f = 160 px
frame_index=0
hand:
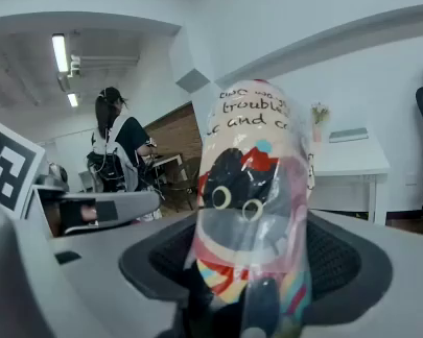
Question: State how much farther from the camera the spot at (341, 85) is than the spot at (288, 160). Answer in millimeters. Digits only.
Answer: 633

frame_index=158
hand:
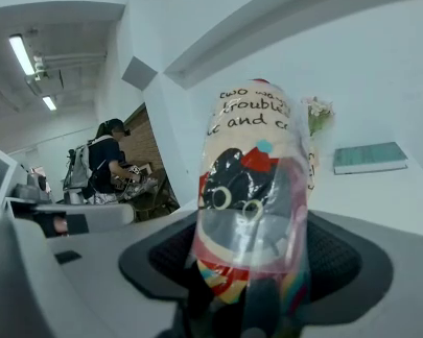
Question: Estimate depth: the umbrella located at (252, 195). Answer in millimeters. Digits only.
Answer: 65

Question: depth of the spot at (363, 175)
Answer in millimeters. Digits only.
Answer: 357

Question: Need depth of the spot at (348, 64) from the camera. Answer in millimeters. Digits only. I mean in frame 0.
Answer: 616

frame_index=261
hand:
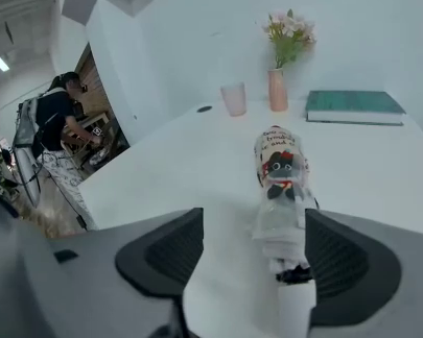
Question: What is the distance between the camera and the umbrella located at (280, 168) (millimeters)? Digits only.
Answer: 173

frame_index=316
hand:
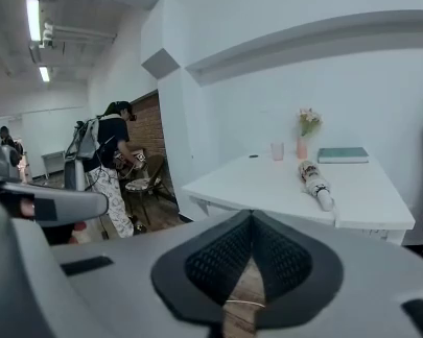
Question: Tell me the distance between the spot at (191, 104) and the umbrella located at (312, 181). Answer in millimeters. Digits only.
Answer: 1108

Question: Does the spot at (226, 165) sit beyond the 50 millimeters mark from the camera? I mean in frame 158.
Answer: Yes.

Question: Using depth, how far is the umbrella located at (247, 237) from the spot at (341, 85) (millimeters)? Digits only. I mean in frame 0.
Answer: 1195

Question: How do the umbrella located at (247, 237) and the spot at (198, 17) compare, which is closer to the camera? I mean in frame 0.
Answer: umbrella located at (247, 237)

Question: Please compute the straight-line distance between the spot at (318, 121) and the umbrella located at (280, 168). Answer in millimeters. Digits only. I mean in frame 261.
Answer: 262

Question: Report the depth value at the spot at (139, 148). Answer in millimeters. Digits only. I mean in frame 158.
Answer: 2627

